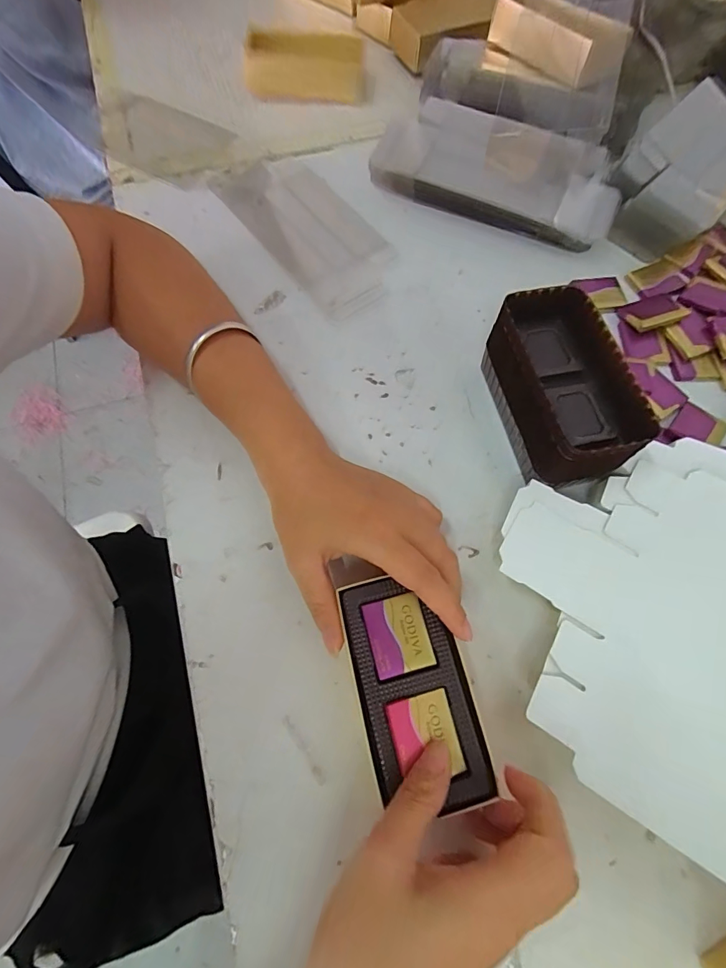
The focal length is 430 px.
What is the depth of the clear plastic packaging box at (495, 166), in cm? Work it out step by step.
Edges: (381, 136), (617, 210)
True size ≈ 21.1 cm
Apparent size = √((617 - 381)² + (210 - 136)²) = 247 px
Depth = focal length × true size / apparent size = 430 × 21.1 / 247 = 36.7 cm
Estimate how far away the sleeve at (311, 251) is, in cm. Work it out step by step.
Edges: (252, 168), (376, 300)
True size ≈ 15.9 cm
Apparent size = √((376 - 252)² + (300 - 168)²) = 181 px
Depth = focal length × true size / apparent size = 430 × 15.9 / 181 = 37.8 cm
